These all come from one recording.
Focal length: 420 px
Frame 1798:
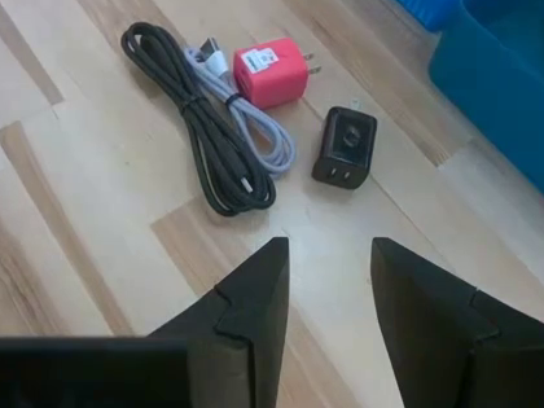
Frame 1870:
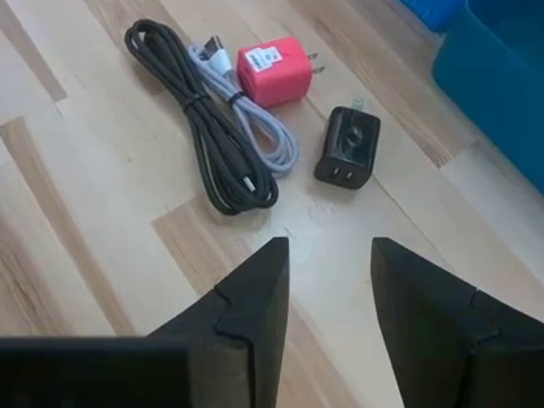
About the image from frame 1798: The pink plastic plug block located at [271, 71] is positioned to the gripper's left.
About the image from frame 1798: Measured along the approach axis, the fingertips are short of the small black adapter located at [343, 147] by 14.2 centimetres.
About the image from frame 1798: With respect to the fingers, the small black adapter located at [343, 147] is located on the right.
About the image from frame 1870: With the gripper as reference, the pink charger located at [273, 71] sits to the left.
